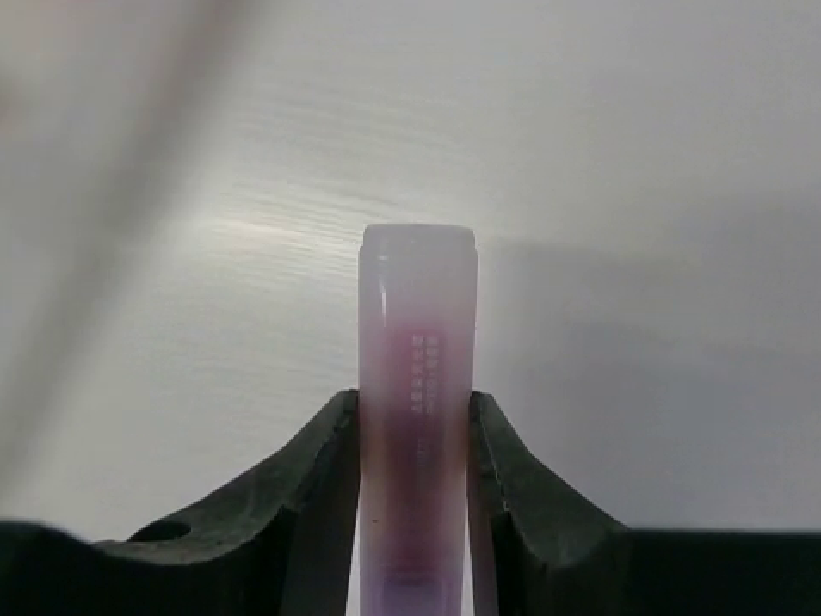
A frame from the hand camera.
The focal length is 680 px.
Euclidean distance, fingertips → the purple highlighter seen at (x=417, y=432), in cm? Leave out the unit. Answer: 1.0
